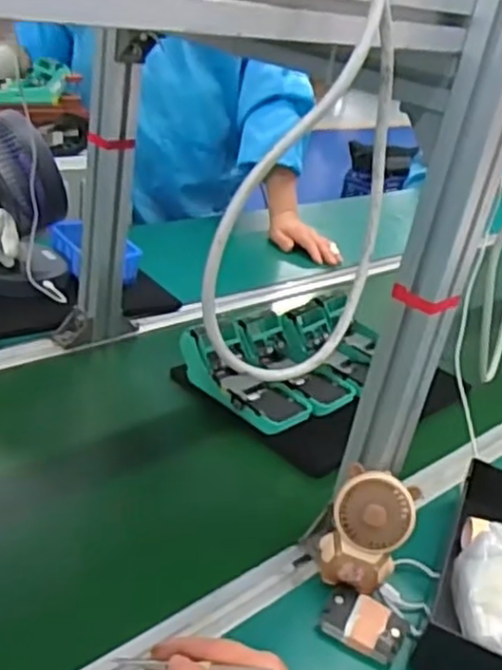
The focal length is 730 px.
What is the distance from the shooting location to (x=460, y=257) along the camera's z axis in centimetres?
57.0

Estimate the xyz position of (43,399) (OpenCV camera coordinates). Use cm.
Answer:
(-25.9, 8.1, 89.7)

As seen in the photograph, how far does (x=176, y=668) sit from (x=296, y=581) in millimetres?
179

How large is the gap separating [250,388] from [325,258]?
528 mm

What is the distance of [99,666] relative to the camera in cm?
52.8

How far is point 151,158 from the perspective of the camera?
1411 mm

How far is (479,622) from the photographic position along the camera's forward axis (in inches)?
22.29

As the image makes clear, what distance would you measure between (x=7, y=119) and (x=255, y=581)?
645 mm

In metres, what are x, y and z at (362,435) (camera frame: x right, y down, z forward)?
(0.100, 0.091, 0.650)

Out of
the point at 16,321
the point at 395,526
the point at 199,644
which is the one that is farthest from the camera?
the point at 16,321

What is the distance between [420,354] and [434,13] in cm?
25.5

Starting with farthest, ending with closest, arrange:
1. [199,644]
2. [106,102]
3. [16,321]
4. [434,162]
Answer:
[16,321], [106,102], [434,162], [199,644]

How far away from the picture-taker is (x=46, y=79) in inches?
51.25

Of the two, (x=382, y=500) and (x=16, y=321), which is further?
(x=16, y=321)

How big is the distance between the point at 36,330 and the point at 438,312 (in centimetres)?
59.6

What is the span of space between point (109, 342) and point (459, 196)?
1.811 feet

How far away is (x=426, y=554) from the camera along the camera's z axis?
69.9 centimetres

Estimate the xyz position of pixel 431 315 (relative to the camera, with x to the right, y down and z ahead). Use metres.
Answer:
(0.143, -0.014, 0.581)

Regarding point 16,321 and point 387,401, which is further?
point 16,321

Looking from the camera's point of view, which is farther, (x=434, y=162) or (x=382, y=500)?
(x=382, y=500)

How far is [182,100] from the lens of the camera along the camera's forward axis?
1382 millimetres

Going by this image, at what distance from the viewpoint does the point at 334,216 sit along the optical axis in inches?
65.14

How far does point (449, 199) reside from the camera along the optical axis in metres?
0.557
